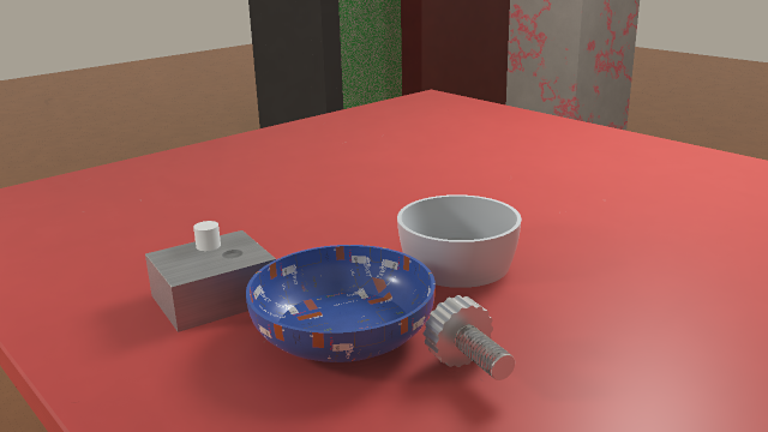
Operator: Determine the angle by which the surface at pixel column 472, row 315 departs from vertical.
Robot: ~0 deg.
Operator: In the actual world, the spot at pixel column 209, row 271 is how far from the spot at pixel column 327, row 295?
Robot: ~10 centimeters.
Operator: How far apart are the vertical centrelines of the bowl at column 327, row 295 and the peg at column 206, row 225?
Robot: ~14 centimeters.
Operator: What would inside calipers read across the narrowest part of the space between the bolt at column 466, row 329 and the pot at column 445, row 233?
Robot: ~8 centimeters.
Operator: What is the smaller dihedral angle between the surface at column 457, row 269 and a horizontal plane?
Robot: ~78 deg.
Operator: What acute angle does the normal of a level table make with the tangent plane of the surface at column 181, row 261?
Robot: ~90 deg.
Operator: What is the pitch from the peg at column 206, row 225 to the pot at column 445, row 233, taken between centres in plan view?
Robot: ~22 centimeters.
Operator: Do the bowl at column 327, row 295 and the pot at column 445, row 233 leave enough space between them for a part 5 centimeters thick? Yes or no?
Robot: No.
